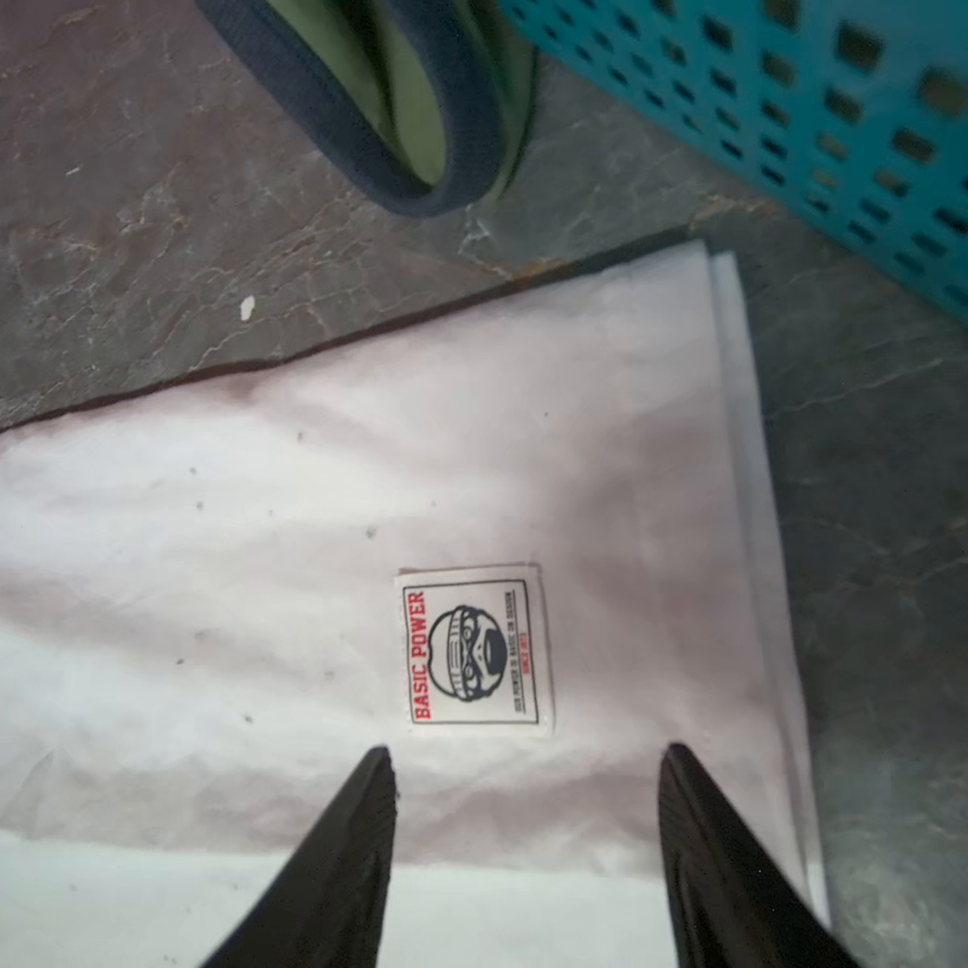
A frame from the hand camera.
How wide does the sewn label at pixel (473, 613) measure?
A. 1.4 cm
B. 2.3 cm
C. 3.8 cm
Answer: C
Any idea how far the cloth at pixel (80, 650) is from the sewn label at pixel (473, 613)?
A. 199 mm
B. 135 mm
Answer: B
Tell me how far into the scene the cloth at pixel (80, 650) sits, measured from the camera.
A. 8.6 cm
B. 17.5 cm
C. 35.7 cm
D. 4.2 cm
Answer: B
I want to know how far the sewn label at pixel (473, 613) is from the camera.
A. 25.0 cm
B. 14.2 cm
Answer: B
